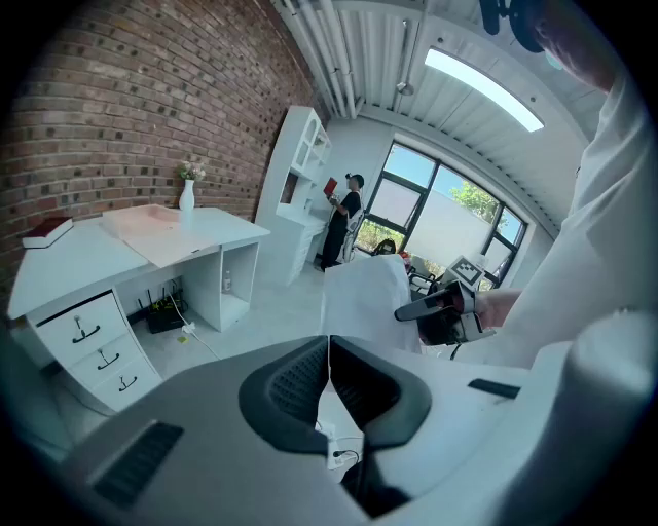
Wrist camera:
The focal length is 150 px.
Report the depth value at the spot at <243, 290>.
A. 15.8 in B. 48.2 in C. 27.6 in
B. 48.2 in
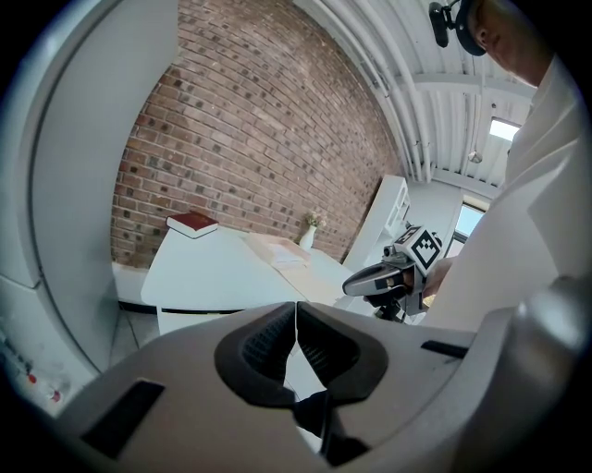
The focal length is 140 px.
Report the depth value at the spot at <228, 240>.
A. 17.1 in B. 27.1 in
B. 27.1 in
